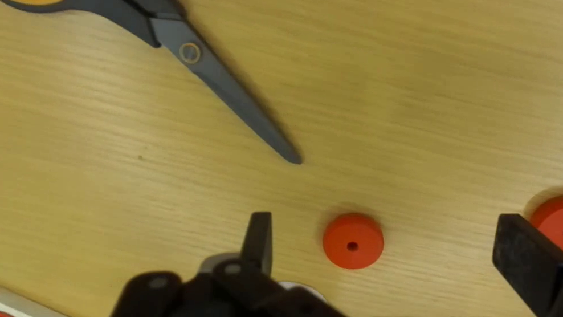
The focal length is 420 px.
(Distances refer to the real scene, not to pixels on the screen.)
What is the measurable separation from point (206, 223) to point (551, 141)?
0.205 metres

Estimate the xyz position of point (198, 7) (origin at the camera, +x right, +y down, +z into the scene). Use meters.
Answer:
(-0.040, -0.074, 0.209)

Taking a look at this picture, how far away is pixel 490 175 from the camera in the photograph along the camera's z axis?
228 mm

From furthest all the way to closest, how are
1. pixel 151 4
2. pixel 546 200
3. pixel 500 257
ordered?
pixel 546 200 → pixel 151 4 → pixel 500 257

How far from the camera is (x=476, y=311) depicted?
27.3 centimetres

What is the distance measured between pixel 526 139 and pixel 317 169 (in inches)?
4.47

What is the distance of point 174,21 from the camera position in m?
0.208

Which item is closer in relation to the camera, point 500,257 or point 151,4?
point 500,257

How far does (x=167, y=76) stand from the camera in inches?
8.98

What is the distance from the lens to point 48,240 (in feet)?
0.964

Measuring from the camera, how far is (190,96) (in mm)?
232

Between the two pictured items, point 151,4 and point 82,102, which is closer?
point 151,4

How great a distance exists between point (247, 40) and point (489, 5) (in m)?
0.116

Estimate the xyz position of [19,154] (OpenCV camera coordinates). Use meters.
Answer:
(-0.159, -0.002, 0.264)

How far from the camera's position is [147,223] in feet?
0.906

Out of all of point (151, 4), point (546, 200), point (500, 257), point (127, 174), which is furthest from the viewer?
point (127, 174)

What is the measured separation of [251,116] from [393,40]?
0.082 meters

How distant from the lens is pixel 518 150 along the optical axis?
0.219 m

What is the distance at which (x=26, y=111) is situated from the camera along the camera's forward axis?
0.819 ft

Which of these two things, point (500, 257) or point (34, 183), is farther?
point (34, 183)

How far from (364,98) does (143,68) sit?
0.387 feet

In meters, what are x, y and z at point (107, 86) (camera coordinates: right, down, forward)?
(-0.094, -0.039, 0.236)

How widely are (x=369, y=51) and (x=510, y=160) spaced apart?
9.9 cm
